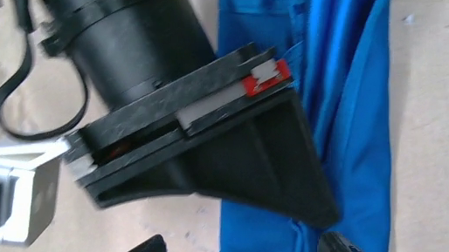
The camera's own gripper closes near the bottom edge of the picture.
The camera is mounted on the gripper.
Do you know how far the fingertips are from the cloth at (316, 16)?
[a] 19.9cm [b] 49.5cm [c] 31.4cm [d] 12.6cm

[d] 12.6cm

